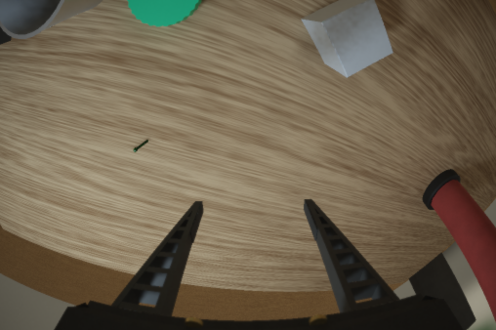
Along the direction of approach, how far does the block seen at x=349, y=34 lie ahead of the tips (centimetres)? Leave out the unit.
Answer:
5.0
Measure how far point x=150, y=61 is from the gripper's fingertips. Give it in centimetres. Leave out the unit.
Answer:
15.7
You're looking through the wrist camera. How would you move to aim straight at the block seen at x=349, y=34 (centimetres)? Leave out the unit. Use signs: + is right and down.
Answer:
+7.0, -10.8
